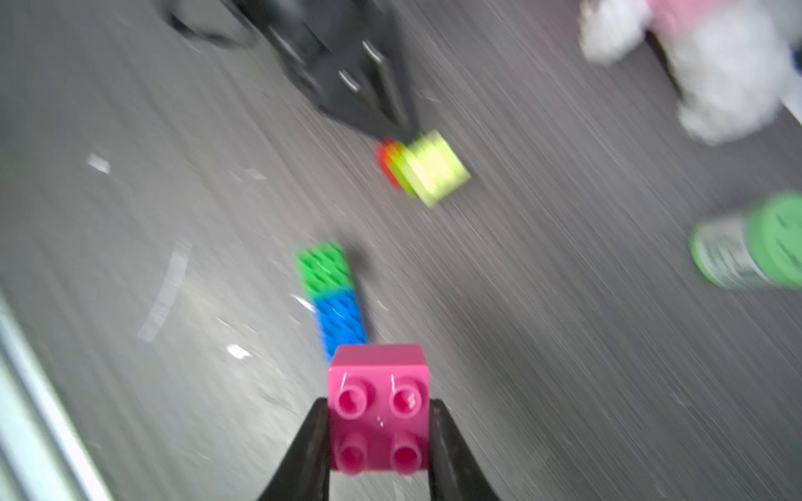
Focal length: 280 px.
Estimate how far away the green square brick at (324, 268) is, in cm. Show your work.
Real span: about 3.5 cm
Opposite edges: (299, 275), (346, 263)
Span in pixels = sqrt((346 - 299)^2 + (275 - 263)^2) = 49 px
Distance = focal length * real span / span in pixels = 280 * 3.5 / 49 = 20.0 cm
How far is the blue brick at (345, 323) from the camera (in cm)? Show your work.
Real span: about 3.2 cm
Opposite edges: (318, 330), (362, 319)
Span in pixels = sqrt((362 - 318)^2 + (330 - 319)^2) = 45 px
Distance = focal length * real span / span in pixels = 280 * 3.2 / 45 = 19.9 cm
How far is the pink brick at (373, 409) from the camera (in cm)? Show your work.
Real span: about 3.0 cm
Opposite edges: (329, 409), (428, 409)
Span in pixels = 428 - 329 = 99 px
Distance = focal length * real span / span in pixels = 280 * 3.0 / 99 = 8.5 cm
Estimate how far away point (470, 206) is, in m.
0.25
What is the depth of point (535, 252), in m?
0.25
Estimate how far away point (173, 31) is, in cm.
26.0
